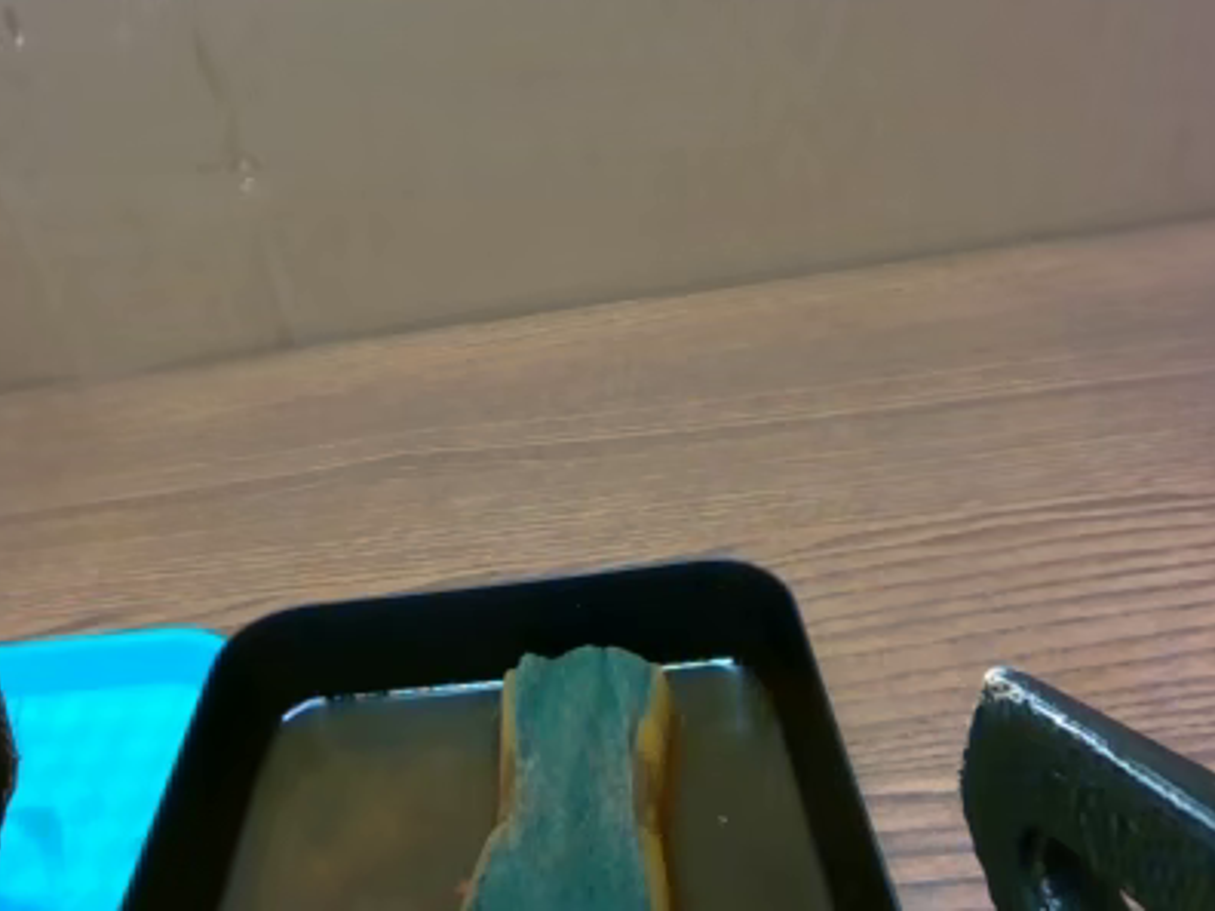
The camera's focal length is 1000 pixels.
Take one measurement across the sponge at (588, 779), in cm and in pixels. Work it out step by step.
Physical size ≈ 4.6 cm
Opposite edges: (500, 778), (663, 781)
Size in pixels = √((663 − 500)² + (781 − 778)²) = 163 px
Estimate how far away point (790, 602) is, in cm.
29.9
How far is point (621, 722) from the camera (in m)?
0.290
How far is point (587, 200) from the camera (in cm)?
59.6
